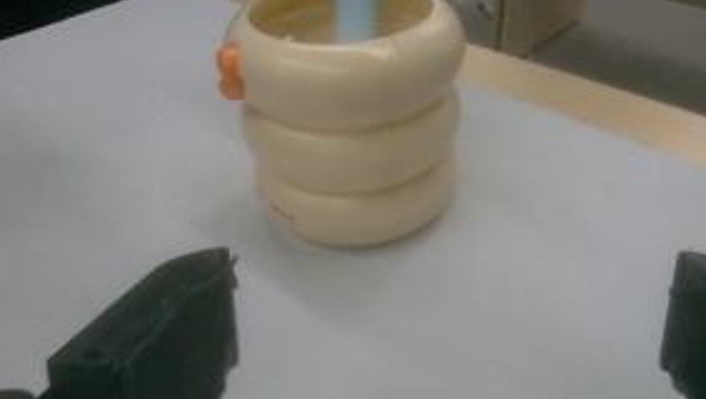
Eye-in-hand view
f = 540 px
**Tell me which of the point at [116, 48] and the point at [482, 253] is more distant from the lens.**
The point at [116, 48]

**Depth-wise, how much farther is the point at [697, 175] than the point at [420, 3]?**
0.040m

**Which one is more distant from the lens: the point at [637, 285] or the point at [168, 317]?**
The point at [637, 285]

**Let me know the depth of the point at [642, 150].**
0.313m

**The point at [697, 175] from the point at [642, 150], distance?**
0.034m

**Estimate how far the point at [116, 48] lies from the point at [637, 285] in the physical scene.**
0.429m

